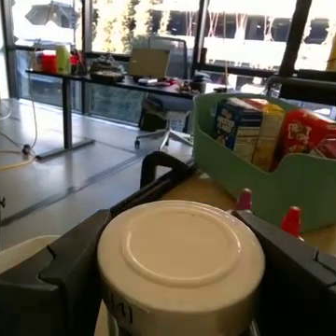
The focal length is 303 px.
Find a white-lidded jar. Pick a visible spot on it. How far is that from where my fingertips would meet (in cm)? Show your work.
Where the fingertips would meet: pixel (170, 223), depth ~ 11.0 cm
White-lidded jar: pixel (168, 257), depth ~ 7.6 cm
Forward = object depth - fingertip depth = 7.6 - 11.0 = -3.4 cm
Right of the fingertips ~ -0.4 cm
Down from the fingertips ~ 0.3 cm
Total distance = sqrt(forward**2 + right**2 + down**2) = sqrt((-3.4)**2 + (-0.4)**2 + 0.3**2) = 3.4 cm
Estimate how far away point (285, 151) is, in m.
0.491
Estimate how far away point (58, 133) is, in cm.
345.1
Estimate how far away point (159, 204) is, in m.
0.094
